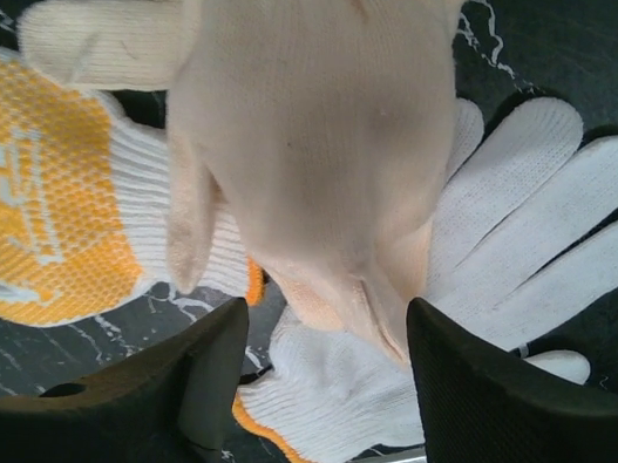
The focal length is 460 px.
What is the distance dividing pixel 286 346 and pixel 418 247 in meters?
0.081

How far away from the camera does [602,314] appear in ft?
0.638

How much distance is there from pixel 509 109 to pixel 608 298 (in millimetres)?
97

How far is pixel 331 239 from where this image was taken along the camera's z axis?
0.462ft

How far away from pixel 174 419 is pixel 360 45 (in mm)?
104

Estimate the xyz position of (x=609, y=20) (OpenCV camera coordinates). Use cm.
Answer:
(9.6, -6.8, 14.3)

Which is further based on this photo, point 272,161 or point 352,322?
point 352,322

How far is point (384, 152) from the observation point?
13.6 centimetres

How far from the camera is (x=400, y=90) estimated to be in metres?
0.131

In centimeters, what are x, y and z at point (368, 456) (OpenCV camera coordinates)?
(3.6, 13.5, 26.8)

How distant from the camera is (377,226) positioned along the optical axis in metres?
0.144

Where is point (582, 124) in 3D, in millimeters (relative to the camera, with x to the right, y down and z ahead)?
(95, -37, 154)

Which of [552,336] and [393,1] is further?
[552,336]

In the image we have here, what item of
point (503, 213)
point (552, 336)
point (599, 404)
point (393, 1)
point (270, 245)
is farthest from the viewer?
point (552, 336)

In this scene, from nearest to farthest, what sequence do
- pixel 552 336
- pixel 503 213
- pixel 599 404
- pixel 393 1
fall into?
pixel 599 404 → pixel 393 1 → pixel 503 213 → pixel 552 336

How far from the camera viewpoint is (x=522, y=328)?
0.655 feet

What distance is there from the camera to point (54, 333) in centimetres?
25.7

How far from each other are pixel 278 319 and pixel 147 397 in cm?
15.5

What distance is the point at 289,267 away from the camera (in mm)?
148

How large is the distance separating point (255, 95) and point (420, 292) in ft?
0.321

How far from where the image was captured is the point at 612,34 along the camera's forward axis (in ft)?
0.474

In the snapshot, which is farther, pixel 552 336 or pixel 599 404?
pixel 552 336

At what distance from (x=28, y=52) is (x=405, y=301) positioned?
0.164 m
